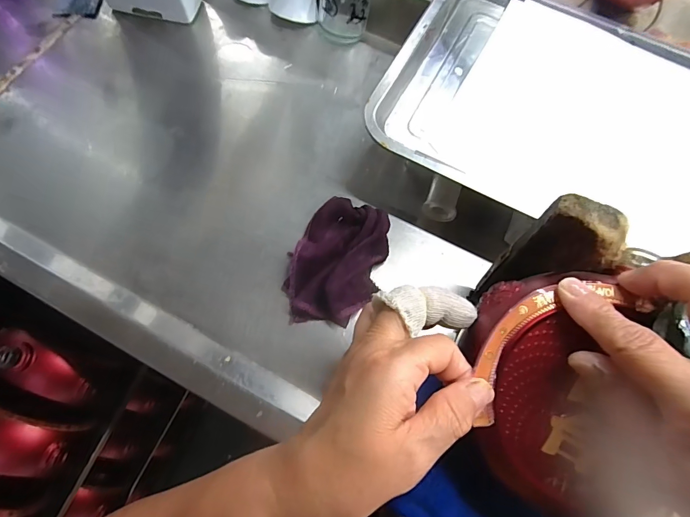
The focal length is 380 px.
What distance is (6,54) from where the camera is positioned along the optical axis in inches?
17.87

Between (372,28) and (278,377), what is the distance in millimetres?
449

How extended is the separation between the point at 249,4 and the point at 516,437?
1.767 ft

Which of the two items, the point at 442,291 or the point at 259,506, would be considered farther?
the point at 442,291

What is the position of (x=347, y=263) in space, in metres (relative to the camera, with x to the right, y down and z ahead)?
(0.002, 0.005, 0.330)

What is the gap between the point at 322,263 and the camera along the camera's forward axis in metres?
0.328

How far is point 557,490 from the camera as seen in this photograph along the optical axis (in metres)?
0.210

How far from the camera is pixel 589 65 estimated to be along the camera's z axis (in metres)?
0.397

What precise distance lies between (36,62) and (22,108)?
0.059m

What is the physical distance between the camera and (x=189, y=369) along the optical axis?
1.010 ft

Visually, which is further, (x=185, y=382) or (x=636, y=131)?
(x=636, y=131)

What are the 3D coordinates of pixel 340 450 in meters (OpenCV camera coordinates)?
(-0.002, 0.089, 0.175)

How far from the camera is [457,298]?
9.20 inches

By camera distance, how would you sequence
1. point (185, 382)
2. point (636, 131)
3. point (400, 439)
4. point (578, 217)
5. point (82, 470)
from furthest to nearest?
point (82, 470)
point (636, 131)
point (185, 382)
point (578, 217)
point (400, 439)

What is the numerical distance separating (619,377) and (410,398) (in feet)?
0.334

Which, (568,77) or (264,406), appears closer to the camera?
(264,406)

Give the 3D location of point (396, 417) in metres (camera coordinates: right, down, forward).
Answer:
(0.024, 0.075, 0.178)

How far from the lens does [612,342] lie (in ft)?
0.604

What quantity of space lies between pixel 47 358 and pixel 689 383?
1.765 ft

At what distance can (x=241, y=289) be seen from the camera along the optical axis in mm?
346

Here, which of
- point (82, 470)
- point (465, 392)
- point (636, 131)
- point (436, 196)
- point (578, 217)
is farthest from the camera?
point (82, 470)

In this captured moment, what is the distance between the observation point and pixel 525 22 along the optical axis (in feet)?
1.326

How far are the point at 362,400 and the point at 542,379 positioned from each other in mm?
106
